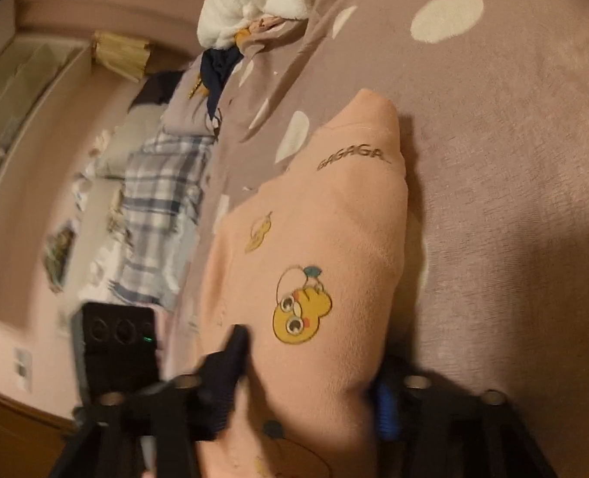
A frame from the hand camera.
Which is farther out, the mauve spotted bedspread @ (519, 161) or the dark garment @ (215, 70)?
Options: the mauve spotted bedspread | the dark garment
the dark garment
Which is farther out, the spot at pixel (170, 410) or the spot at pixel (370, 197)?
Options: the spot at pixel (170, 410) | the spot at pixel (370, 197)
the spot at pixel (370, 197)
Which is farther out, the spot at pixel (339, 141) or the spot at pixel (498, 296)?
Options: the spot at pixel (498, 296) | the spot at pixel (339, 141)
the spot at pixel (339, 141)
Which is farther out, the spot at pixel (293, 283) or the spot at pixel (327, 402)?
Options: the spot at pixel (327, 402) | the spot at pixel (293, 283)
the spot at pixel (293, 283)
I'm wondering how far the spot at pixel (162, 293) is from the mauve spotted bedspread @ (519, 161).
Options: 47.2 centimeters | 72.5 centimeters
72.5 centimeters
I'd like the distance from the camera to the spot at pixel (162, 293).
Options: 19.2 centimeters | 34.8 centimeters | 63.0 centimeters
63.0 centimeters
